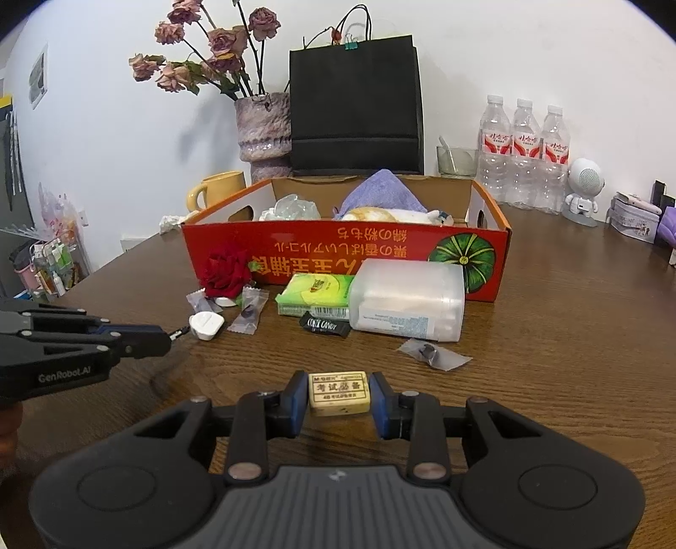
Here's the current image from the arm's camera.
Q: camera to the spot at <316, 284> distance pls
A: about 10.8 inches
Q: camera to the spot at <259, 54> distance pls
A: about 21.0 inches
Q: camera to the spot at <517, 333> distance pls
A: about 9.0 inches
